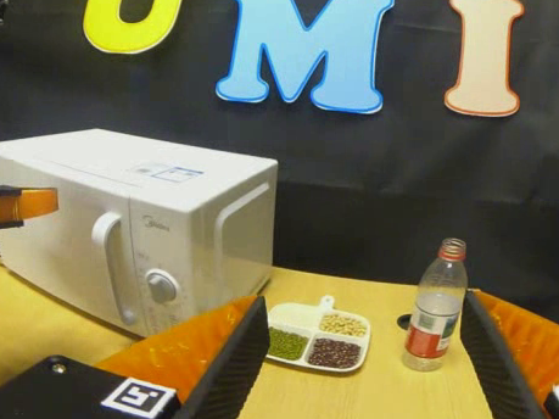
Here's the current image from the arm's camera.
**Report the depth value at the point at (493, 157). In mm, please. No need to be exact.**
685

**What's the depth of the point at (80, 21) in this frame (mm)? No need to be exact.**
809

**480 millimetres — is the point at (319, 184) closer than that to the camera? Return a boolean.**
False

**The point at (62, 118) and the point at (167, 20): which one is nearer to the camera?**
point at (167, 20)

**Check whether the distance from the camera to the point at (177, 378) exceeds 47 millimetres. Return a boolean.**
True

**Depth estimate for the point at (447, 128), please. In mm, please. No need to be exact.**
701

**Give an estimate of the distance between the point at (80, 21) and the point at (493, 157). In mm, please. No need to be exact.**
1060

